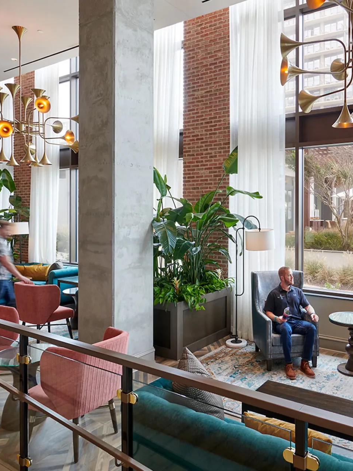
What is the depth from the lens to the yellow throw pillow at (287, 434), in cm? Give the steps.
Edges: (244, 418), (332, 445)
Actual size across the view ≈ 31.1 cm
Size in the image = √((332 - 244)² + (445 - 418)²) = 92 px
Focal length ≈ 450 px
Depth = focal length × actual size / size in the image = 450 × 31.1 / 92 = 152.1 cm
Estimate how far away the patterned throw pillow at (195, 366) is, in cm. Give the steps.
Edges: (185, 347), (222, 419)
Actual size across the view ≈ 32.2 cm
Size in the image = √((222 - 185)² + (419 - 347)²) = 81 px
Depth = focal length × actual size / size in the image = 450 × 32.2 / 81 = 178.9 cm
